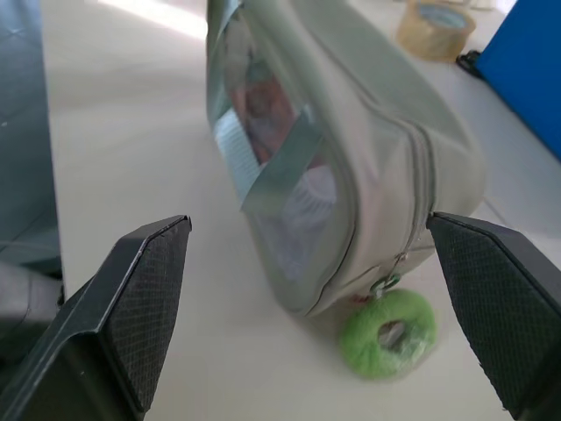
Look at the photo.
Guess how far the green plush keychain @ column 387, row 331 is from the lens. 22.3cm.
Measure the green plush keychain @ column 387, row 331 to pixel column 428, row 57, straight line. 50.2cm.
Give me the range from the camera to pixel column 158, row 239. 7.7cm.
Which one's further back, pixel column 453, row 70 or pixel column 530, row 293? Pixel column 453, row 70.
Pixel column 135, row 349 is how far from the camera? 6.4cm.
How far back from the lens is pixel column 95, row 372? 5.7cm.
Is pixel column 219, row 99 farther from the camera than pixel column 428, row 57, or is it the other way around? Pixel column 428, row 57.
